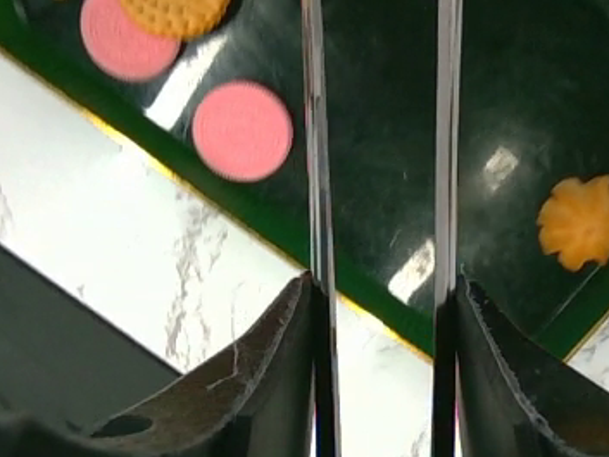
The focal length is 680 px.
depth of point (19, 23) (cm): 32
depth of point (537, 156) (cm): 29
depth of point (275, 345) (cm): 10
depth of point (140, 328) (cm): 36
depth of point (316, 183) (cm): 31
